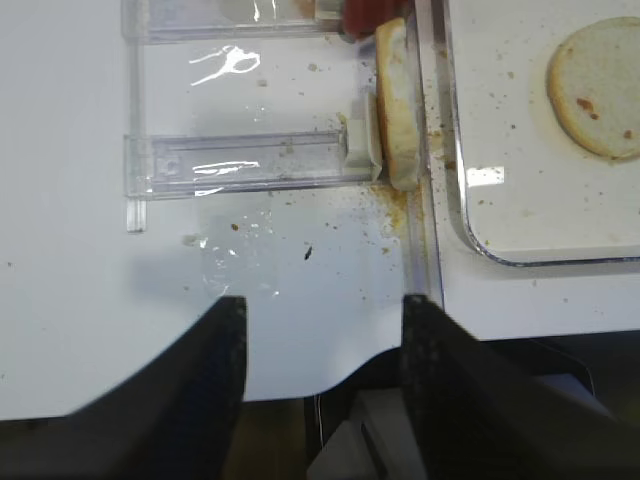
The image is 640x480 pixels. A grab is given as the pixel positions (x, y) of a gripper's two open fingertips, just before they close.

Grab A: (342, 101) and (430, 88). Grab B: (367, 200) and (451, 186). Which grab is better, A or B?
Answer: A

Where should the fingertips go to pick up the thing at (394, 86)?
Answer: [[353, 118], [424, 108]]

